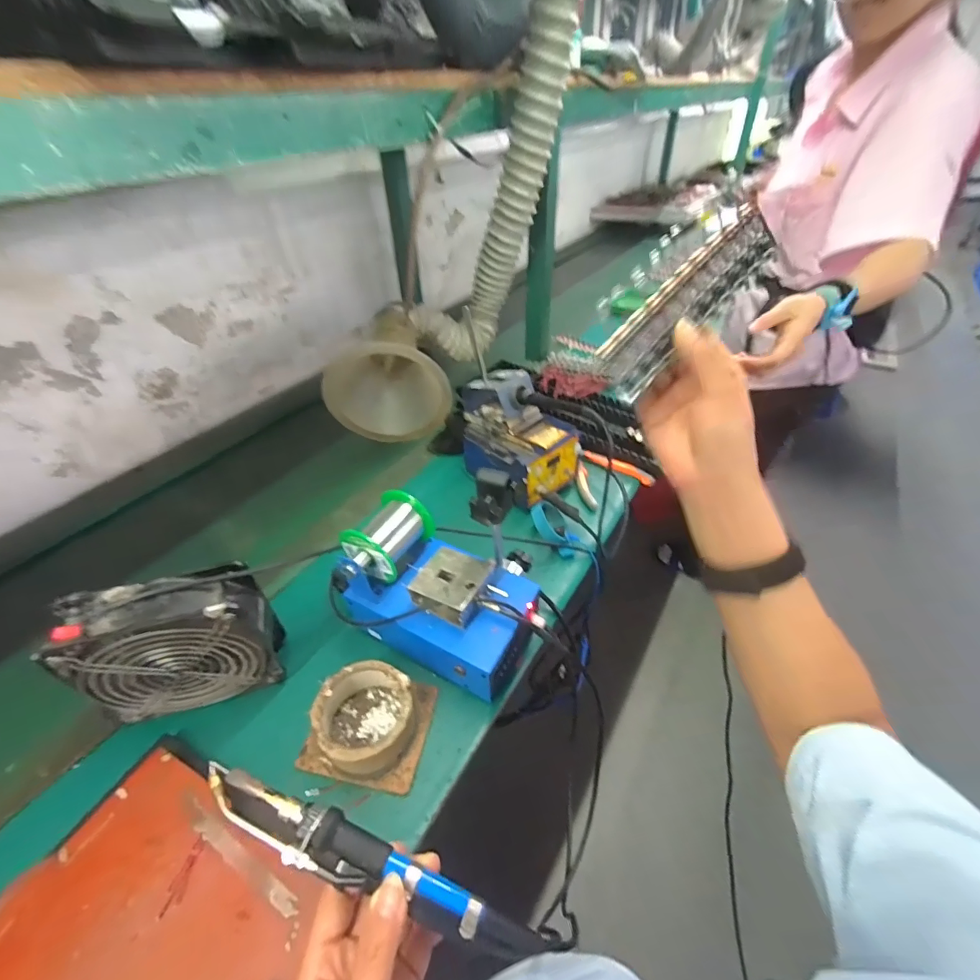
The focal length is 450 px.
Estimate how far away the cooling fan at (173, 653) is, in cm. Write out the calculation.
Edges: (37, 664), (278, 618)
Real size ≈ 22.8 cm
Size in the image = √((278 - 37)² + (664 - 618)²) = 245 px
Distance from the camera = focal length × real size / size in the image = 450 × 22.8 / 245 = 41.9 cm
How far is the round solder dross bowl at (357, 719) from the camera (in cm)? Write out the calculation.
Edges: (364, 660), (364, 779)
Real size ≈ 11.3 cm
Size in the image = 779 - 660 = 119 px
Distance from the camera = focal length × real size / size in the image = 450 × 11.3 / 119 = 42.7 cm
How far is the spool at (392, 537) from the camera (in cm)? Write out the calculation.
Edges: (418, 500), (359, 568)
Real size ≈ 9.8 cm
Size in the image = √((418 - 359)² + (568 - 500)²) = 90 px
Distance from the camera = focal length × real size / size in the image = 450 × 9.8 / 90 = 49.0 cm
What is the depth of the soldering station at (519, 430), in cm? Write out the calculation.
Edges: (523, 370), (523, 507)
Real size ≈ 20.3 cm
Size in the image = 507 - 370 = 137 px
Distance from the camera = focal length × real size / size in the image = 450 × 20.3 / 137 = 66.7 cm
